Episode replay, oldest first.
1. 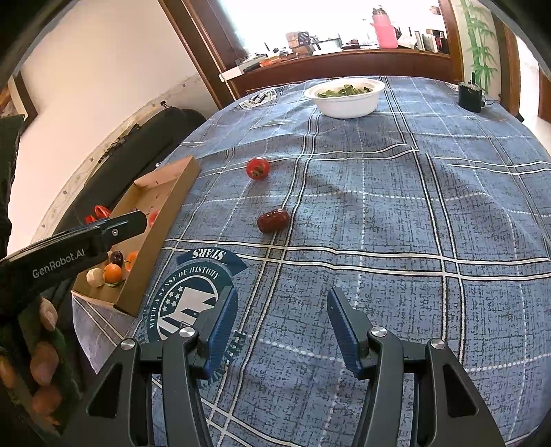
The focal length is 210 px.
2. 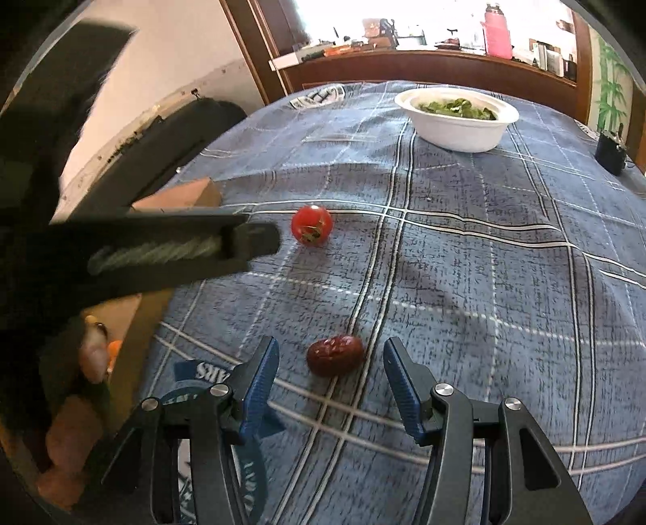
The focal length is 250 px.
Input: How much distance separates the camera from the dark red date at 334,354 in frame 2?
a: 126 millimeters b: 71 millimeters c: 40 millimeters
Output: a
